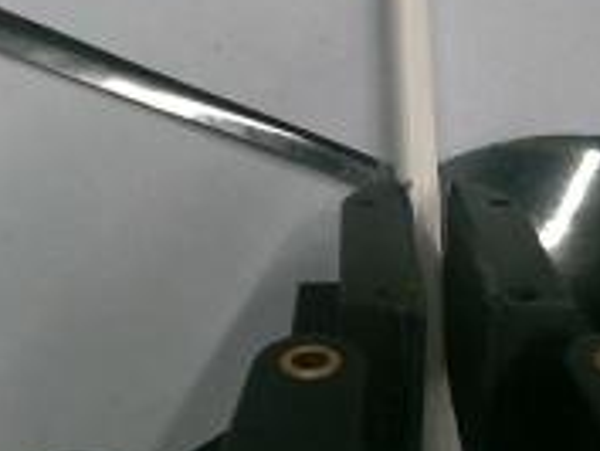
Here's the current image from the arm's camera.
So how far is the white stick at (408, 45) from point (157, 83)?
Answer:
4.5cm
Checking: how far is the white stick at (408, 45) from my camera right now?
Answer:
13.3cm
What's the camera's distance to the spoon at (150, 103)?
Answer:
12.9cm
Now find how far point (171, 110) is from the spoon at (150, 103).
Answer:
0.4cm
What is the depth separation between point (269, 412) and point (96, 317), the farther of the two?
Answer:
4.9cm
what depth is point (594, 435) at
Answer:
6.2cm
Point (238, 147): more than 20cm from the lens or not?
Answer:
nope
